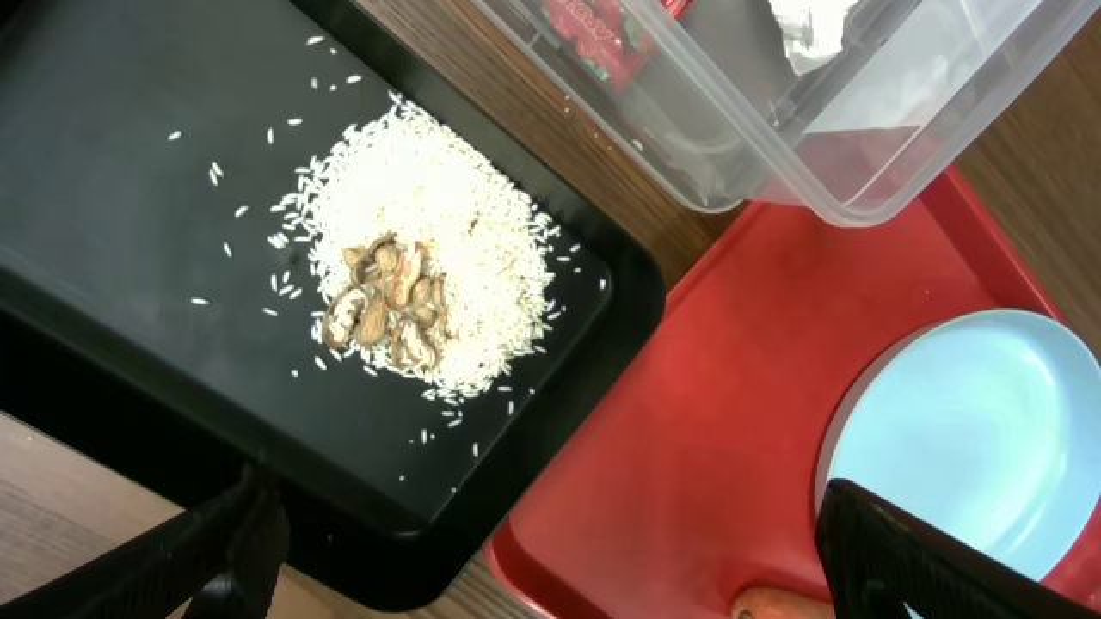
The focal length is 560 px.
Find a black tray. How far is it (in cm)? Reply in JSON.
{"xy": [124, 69], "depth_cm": 21.1}
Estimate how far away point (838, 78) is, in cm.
24.7
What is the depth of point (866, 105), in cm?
21.5
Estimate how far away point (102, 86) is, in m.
0.210
